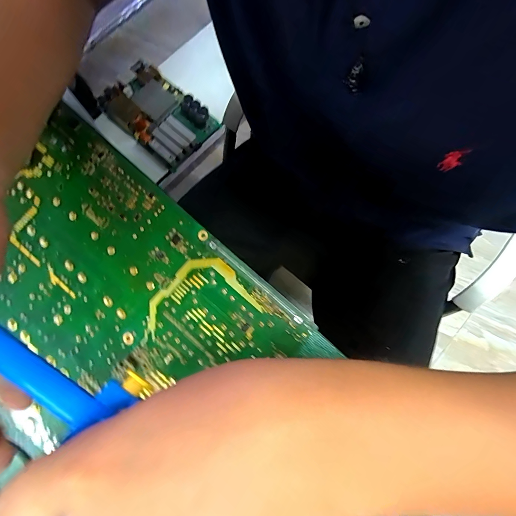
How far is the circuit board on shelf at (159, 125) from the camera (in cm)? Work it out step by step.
Opposite edges: (130, 69), (201, 145)
Actual span ≈ 32.3 cm
Apparent span = √((201 − 130)² + (145 − 69)²) = 104 px
Focal length ≈ 310 px
Depth = focal length × actual span / apparent span = 310 × 32.3 / 104 = 96.3 cm
